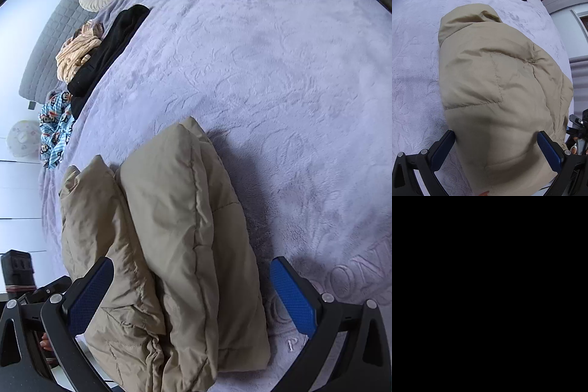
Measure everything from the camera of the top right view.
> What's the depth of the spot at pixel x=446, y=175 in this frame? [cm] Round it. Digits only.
13
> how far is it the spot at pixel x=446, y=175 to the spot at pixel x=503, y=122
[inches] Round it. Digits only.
6
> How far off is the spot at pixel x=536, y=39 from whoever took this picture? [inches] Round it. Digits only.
12
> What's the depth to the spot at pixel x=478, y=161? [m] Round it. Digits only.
0.10
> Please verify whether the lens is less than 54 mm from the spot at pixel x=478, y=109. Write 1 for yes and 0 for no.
0
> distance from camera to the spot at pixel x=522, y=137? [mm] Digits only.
107
